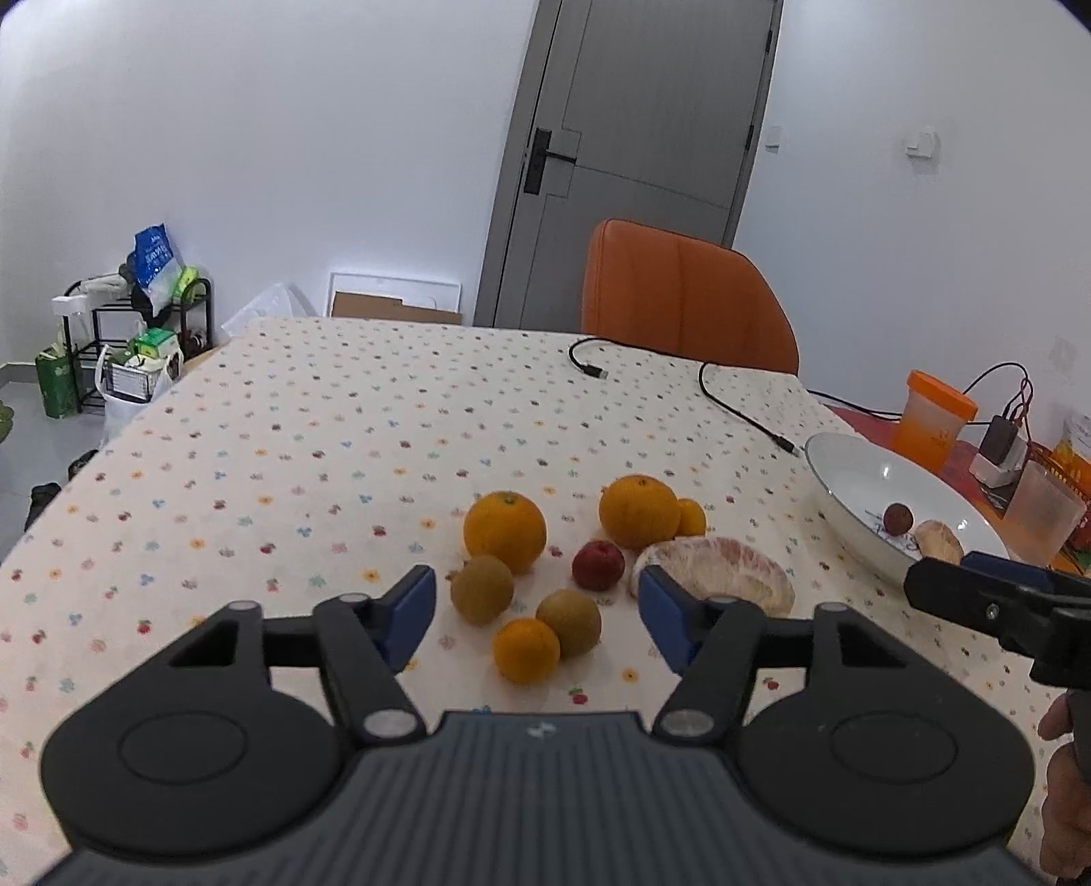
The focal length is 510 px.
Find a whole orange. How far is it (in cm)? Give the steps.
Pixel: (505, 524)
Endpoints: (468, 512), (544, 546)
Apparent size = sqrt((544 - 468)^2 + (546 - 512)^2) = 83 px
Real size ≈ 3.9 cm
Depth = focal length * real size / apparent size = 510 * 3.9 / 83 = 24.0 cm
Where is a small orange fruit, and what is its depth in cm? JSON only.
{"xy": [524, 647], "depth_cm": 17.9}
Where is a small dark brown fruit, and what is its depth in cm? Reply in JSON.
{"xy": [895, 518], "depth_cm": 32.7}
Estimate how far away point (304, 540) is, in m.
0.23
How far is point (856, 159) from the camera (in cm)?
106.2
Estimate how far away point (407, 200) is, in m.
1.53
